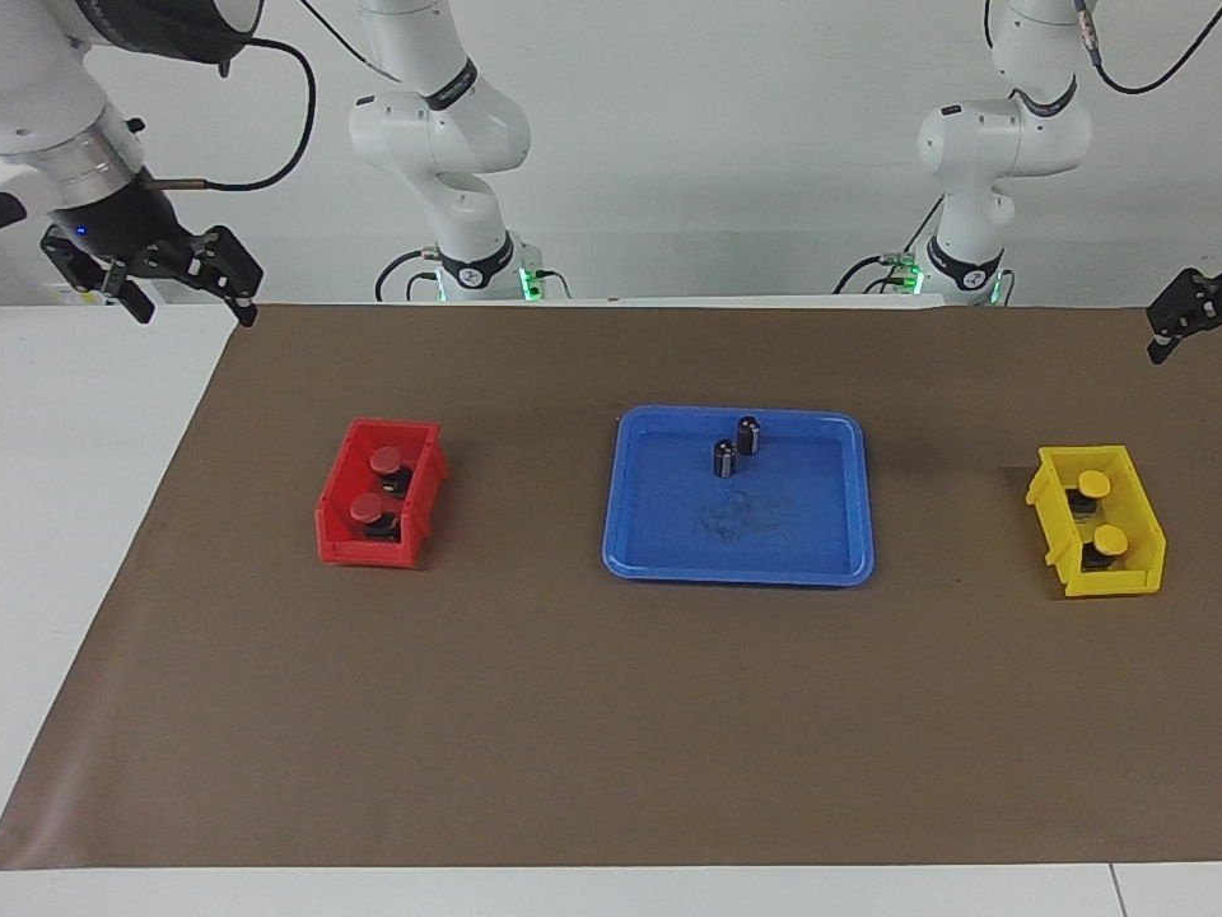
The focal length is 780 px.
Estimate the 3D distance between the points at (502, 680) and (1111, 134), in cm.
169.5
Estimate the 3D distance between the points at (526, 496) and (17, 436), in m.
0.712
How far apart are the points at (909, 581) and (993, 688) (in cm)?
15.5
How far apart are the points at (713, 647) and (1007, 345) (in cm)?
66.6
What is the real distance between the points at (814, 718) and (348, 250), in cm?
163.5
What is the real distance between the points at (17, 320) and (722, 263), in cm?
136.2
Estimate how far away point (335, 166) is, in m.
1.700
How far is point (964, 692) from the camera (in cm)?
89.4
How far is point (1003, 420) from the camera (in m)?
1.113
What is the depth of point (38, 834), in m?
0.786
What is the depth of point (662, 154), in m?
1.718
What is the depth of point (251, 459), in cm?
105.6
